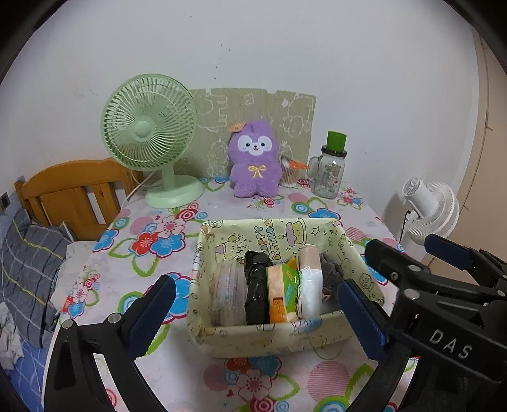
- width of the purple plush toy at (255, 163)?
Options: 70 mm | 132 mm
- 132 mm
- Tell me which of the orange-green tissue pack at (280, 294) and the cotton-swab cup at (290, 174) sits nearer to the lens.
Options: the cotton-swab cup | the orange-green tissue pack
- the orange-green tissue pack
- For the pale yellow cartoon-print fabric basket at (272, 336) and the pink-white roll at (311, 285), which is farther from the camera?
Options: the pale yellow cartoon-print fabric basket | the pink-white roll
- the pink-white roll
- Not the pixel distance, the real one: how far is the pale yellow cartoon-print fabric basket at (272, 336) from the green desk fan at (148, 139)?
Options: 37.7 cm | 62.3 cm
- 37.7 cm
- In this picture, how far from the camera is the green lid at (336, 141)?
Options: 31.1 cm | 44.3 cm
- 44.3 cm
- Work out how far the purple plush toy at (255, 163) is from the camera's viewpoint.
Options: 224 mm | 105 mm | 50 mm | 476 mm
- 476 mm
